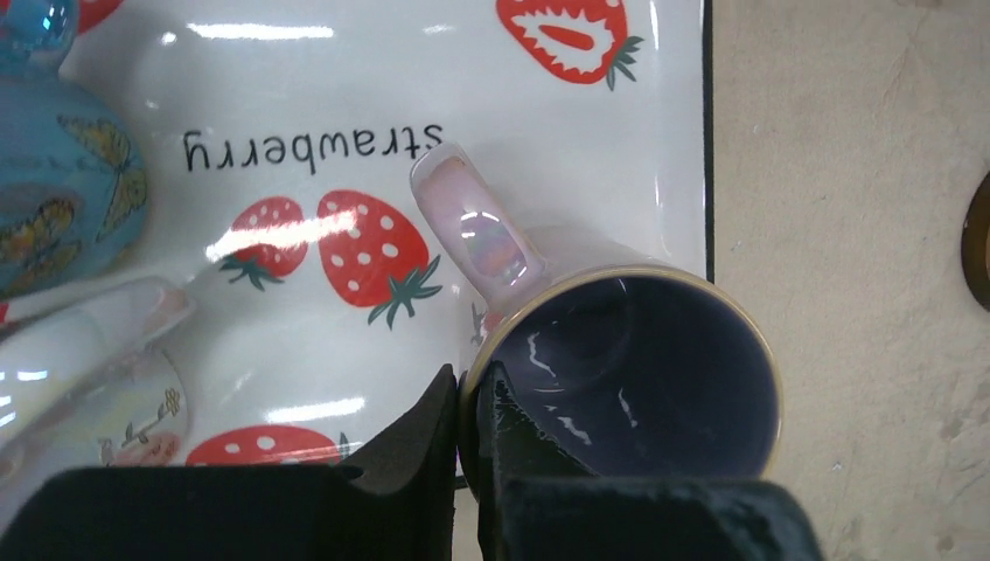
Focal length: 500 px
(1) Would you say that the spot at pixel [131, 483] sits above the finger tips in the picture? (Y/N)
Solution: N.
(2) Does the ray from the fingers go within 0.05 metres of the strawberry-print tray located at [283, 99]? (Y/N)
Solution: N.
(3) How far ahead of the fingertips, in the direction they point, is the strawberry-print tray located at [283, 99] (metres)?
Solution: About 0.117 metres, forward only.
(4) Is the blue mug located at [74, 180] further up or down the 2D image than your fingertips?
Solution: The blue mug located at [74, 180] is further up in the 2D image.
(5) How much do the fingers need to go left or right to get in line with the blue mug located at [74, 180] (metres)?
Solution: From here, 0.128 metres to the left.
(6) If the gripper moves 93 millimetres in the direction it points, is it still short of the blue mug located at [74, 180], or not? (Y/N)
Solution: N.
